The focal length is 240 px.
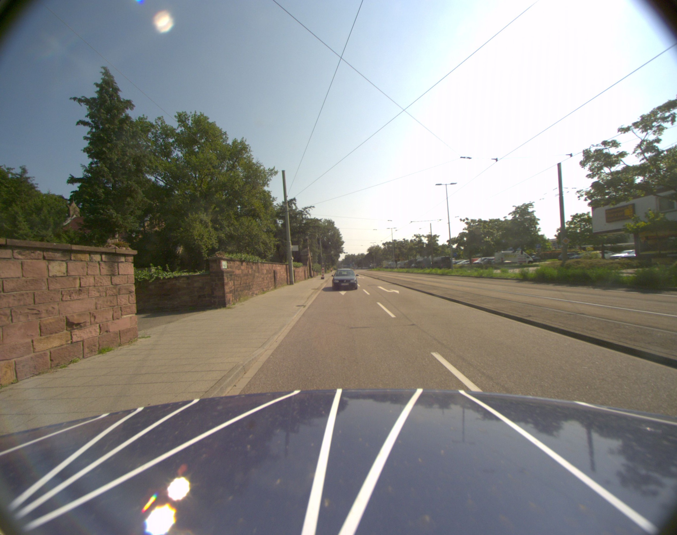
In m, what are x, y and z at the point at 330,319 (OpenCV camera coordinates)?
(-0.31, 1.59, 7.61)

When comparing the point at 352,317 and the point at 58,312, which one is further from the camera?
the point at 352,317

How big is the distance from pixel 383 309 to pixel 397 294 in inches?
191

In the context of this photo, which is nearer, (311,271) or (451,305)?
(451,305)

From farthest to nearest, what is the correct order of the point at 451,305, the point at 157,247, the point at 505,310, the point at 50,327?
the point at 157,247
the point at 451,305
the point at 505,310
the point at 50,327

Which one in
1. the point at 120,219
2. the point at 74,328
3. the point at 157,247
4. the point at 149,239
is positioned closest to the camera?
the point at 74,328

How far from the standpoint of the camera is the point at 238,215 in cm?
3263

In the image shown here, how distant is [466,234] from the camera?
42684mm

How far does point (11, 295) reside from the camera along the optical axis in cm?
328

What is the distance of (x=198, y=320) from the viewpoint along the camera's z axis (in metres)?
8.06

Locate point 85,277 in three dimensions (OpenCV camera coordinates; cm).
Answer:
(-452, 13, 423)

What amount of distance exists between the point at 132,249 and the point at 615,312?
33157 millimetres

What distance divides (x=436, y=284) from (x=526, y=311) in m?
10.1

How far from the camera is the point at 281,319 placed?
7809 millimetres

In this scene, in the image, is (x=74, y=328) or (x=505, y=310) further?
(x=505, y=310)

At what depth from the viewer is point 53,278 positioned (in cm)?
377

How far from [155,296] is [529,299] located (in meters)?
15.2

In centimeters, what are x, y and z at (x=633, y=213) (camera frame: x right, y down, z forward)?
(2851, -554, 2306)

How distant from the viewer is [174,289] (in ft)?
32.8

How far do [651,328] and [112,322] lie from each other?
36.4 ft

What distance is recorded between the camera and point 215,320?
8106 mm

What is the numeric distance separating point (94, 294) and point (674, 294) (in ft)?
53.4

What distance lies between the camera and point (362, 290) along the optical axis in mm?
16302
